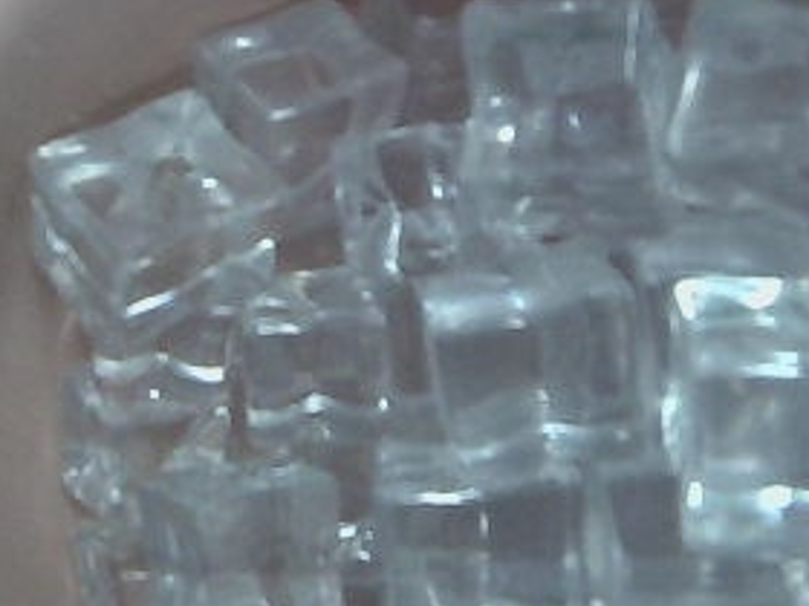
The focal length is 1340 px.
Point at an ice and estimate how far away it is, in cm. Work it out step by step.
Location: (148, 203)
Endpoints: (48, 270), (258, 160)
Apparent span = sqrt((258 - 48)^2 + (270 - 160)^2) = 237 px
Real span: about 2.9 cm
Distance = focal length * real span / apparent span = 1340 * 2.9 / 237 = 16.4 cm
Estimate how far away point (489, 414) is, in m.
0.161
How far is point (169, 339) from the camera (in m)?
0.171
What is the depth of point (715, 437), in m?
0.155
